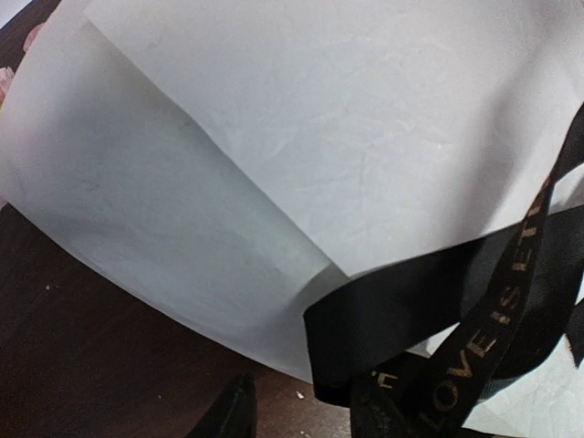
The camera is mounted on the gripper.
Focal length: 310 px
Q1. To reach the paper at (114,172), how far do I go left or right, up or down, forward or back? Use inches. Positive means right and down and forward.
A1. -3, -3, 1

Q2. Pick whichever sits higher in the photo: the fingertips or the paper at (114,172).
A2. the paper at (114,172)

